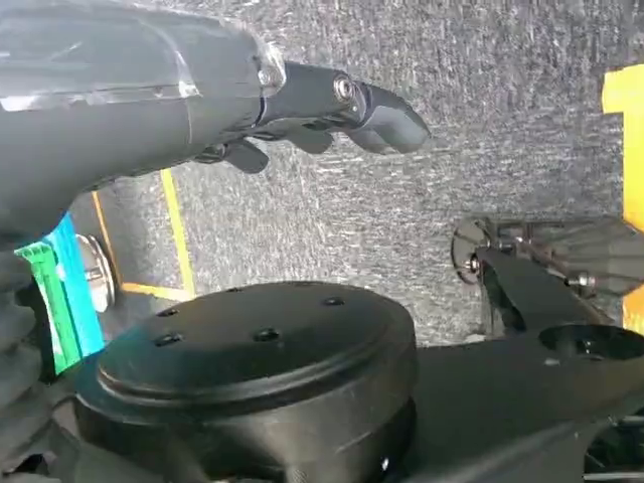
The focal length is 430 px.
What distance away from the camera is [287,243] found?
0.555m

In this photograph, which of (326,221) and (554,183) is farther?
(326,221)

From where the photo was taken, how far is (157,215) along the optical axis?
2.452 feet

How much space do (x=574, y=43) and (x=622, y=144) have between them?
87 millimetres

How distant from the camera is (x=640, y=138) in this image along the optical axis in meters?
0.309

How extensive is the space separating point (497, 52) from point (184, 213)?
0.508 metres

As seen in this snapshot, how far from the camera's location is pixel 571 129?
1.107 ft

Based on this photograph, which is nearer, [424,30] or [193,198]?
[424,30]

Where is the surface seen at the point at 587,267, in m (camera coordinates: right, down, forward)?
(0.205, 0.020, 0.327)

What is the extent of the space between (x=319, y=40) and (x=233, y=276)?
1.108 ft

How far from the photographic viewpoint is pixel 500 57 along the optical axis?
1.198 ft

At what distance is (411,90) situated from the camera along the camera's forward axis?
0.422m

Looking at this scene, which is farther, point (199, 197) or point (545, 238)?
point (199, 197)

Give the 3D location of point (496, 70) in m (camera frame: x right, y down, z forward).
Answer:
(0.151, -0.148, 0.368)

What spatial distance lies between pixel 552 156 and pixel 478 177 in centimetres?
6.4

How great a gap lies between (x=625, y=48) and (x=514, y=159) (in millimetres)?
108

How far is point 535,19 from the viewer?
34.4 centimetres

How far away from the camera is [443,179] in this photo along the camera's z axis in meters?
0.411

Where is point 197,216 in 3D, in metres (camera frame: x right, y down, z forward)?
(-0.192, -0.038, 0.672)

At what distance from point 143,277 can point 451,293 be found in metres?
0.598

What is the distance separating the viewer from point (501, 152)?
374 mm
